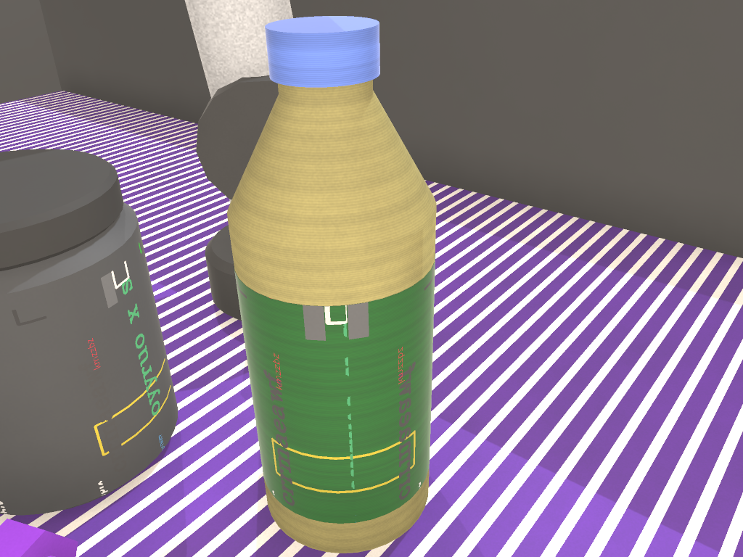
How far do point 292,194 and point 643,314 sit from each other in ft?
0.828

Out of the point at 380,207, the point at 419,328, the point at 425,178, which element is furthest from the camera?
the point at 425,178

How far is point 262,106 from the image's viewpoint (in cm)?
30.1

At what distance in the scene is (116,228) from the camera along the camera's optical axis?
228 millimetres

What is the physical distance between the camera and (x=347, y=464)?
208 millimetres

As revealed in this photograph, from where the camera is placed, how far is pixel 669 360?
12.61 inches

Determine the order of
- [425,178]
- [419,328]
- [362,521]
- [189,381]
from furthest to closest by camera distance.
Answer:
[425,178] > [189,381] > [362,521] > [419,328]

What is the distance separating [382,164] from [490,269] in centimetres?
24.0

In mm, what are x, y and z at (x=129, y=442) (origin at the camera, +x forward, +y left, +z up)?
(247, 90, -61)

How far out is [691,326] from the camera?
0.345 meters

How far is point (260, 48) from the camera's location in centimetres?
29.9

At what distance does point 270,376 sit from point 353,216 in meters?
0.060

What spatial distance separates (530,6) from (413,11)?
0.094m

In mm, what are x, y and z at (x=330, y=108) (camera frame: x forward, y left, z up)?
(171, 11, 44)

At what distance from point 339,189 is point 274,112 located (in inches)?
1.17

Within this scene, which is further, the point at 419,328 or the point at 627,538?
the point at 627,538

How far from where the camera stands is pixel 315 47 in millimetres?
162

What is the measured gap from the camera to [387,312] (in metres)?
0.185

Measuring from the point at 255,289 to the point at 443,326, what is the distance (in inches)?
7.11

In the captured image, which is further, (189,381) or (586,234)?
(586,234)

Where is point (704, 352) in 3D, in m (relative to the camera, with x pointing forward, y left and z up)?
(0.325, -0.164, -0.037)

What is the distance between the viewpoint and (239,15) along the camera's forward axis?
11.44 inches

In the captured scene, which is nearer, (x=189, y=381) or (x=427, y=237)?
(x=427, y=237)
